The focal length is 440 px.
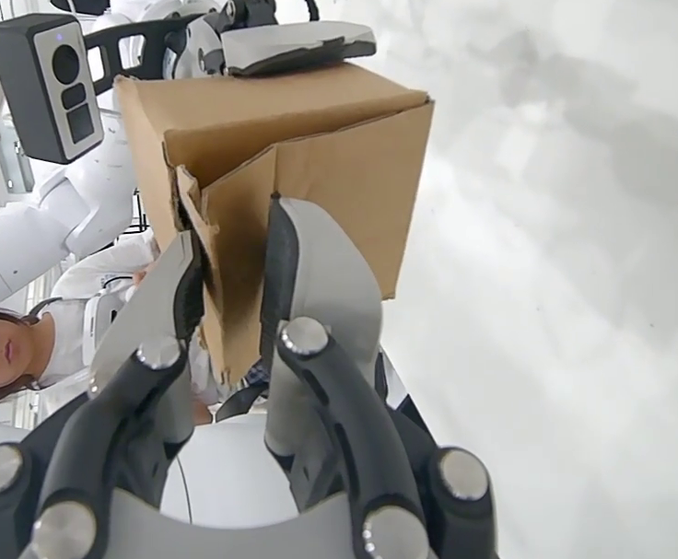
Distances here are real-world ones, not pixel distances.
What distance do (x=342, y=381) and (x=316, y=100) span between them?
3.72 inches

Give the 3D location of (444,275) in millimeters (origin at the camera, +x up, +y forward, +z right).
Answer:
(3, 355, 77)

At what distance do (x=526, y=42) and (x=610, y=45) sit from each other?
0.05 m

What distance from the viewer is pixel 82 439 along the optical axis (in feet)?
0.21

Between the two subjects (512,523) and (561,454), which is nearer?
(561,454)

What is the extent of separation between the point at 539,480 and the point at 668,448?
0.312 feet

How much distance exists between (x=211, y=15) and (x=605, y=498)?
1.087ft

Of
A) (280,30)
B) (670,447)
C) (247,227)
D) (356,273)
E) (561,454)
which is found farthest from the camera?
(561,454)

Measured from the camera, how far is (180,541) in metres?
0.06

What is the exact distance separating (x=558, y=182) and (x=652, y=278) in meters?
0.07

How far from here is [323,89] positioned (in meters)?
0.15

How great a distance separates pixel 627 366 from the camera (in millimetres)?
241

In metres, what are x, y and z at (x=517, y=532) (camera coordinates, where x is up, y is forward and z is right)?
(-0.172, 0.334, 0.119)

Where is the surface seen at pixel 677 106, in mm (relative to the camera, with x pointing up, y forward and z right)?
(72, 196, 140)

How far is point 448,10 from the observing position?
11.45 inches

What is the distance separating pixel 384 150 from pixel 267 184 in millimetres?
45

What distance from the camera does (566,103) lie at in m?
0.24

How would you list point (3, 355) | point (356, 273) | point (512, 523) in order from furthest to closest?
1. point (3, 355)
2. point (512, 523)
3. point (356, 273)

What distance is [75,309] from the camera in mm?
855

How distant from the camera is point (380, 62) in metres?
0.36

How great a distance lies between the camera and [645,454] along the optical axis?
0.24 metres

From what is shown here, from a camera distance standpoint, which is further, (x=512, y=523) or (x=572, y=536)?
(x=512, y=523)

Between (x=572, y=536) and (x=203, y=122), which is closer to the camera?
(x=203, y=122)
